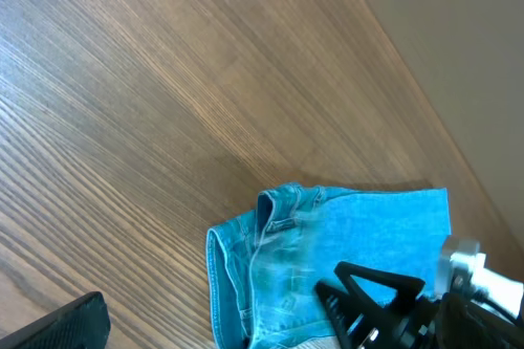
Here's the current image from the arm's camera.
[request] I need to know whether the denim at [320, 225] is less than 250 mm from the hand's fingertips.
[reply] No.
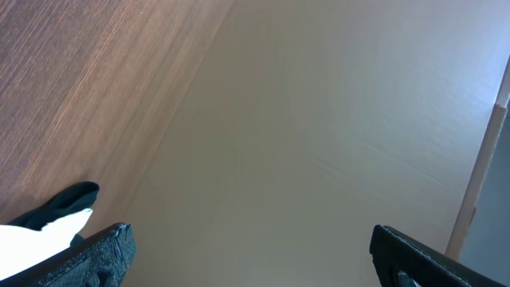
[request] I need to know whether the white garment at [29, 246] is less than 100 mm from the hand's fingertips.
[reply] No.
